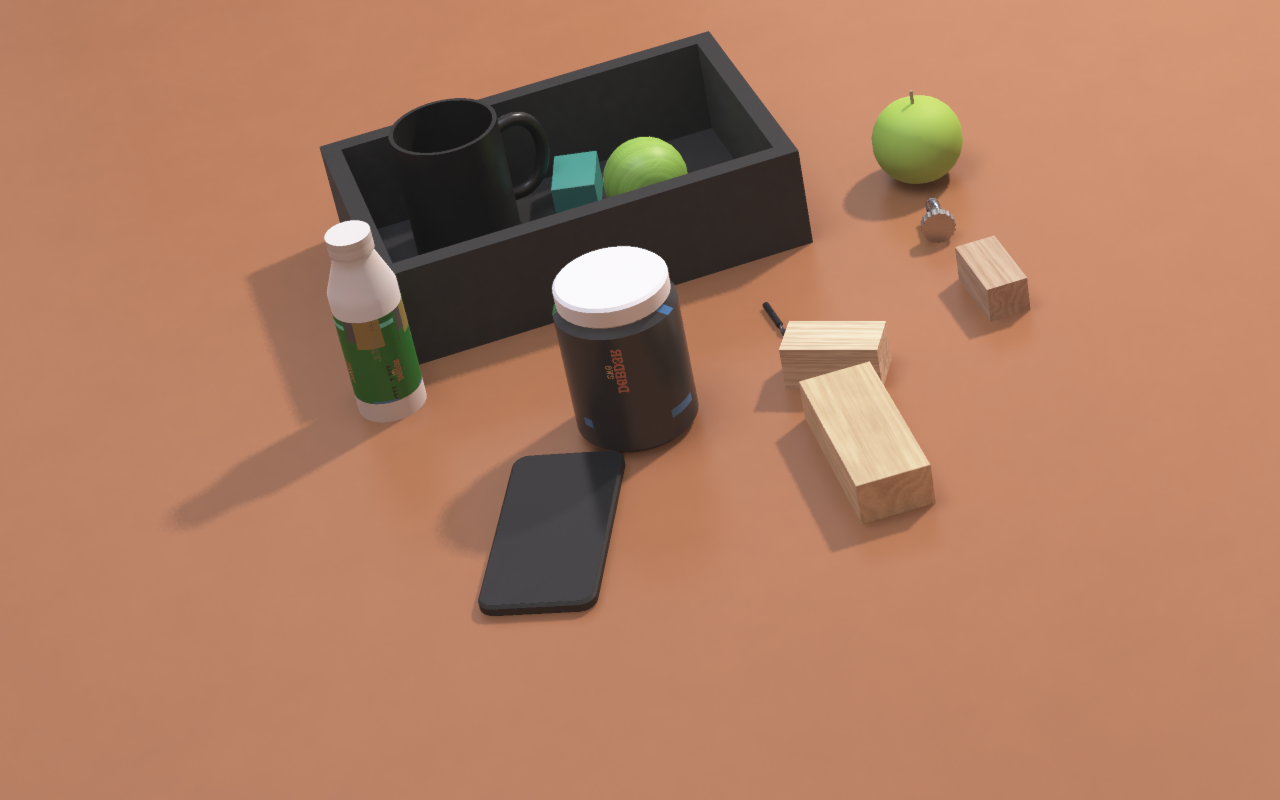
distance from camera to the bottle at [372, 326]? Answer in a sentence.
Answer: From where the picture was taken, the bottle at [372, 326] is about 6.0 ft away.
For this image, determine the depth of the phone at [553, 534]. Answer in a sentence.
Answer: The z-distance from the camera to the phone at [553, 534] is 5.7 ft.
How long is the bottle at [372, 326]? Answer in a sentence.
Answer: The maximum extent of the bottle at [372, 326] is roughly 0.5 ft.
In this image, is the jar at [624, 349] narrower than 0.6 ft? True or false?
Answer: True.
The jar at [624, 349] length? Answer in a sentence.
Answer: The maximum extent of the jar at [624, 349] is roughly 0.4 ft.
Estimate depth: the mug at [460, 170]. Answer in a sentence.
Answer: From the look of it, the mug at [460, 170] is 6.4 ft from the camera.
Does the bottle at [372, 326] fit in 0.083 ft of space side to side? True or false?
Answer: False.
